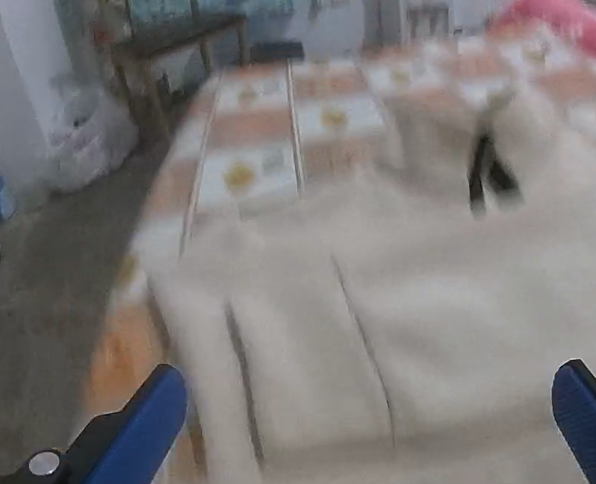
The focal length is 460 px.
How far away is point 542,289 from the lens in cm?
24.4

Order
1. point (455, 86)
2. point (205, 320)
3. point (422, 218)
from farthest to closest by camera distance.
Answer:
point (455, 86)
point (422, 218)
point (205, 320)

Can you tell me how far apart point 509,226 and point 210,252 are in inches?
8.11

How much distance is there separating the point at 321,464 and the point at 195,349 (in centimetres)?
9.6

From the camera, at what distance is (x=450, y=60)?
0.589 meters

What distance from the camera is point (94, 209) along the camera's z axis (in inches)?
54.78

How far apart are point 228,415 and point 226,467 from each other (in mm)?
28

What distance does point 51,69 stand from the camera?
1.608m

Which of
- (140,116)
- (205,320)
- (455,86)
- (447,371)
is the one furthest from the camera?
(140,116)

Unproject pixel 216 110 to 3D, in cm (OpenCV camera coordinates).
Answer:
(-10.6, -16.4, 55.5)

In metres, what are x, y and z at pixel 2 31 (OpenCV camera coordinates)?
(-1.073, -0.720, 1.246)

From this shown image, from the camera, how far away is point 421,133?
1.165 feet

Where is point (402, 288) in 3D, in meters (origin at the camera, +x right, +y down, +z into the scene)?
(0.060, 0.027, 0.260)

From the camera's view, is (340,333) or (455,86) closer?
(340,333)

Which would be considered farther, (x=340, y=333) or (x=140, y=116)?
(x=140, y=116)

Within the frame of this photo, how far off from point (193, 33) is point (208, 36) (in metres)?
0.047

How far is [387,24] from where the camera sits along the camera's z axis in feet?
6.148

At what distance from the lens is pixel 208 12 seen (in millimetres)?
1543

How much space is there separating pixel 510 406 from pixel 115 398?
0.749ft

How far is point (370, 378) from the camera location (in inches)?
8.67

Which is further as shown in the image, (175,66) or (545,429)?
(175,66)

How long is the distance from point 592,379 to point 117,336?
0.954ft

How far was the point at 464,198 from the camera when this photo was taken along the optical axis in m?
0.320
